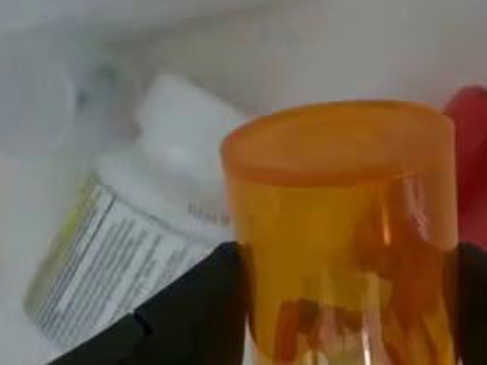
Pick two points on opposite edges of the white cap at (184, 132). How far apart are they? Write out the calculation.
Physical span ≈ 3.0 cm
Opposite edges: (170, 165), (204, 91)
Apparent span = sqrt((204 - 170)^2 + (165 - 91)^2) = 81 px
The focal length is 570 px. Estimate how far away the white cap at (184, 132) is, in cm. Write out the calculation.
Depth = focal length * physical span / apparent span = 570 * 3.0 / 81 = 21.1 cm
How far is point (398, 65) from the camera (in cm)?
20.2
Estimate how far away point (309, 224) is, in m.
0.085
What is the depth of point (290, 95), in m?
0.204
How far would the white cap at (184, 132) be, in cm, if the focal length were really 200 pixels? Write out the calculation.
Depth = focal length * physical span / apparent span = 200 * 3.0 / 81 = 7.4 cm
